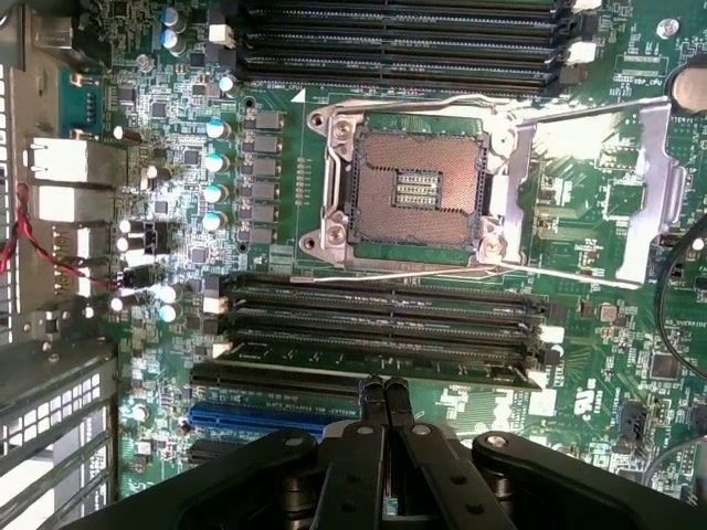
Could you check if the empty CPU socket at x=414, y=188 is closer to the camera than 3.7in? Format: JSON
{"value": false}

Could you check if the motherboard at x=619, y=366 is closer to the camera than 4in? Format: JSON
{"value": false}

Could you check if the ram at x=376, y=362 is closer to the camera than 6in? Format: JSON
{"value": false}

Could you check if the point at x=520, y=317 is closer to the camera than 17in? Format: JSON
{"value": true}

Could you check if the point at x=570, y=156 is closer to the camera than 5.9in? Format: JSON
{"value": false}

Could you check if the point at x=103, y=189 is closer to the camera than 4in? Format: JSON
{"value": false}

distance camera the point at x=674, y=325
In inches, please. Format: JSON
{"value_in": 7.7}

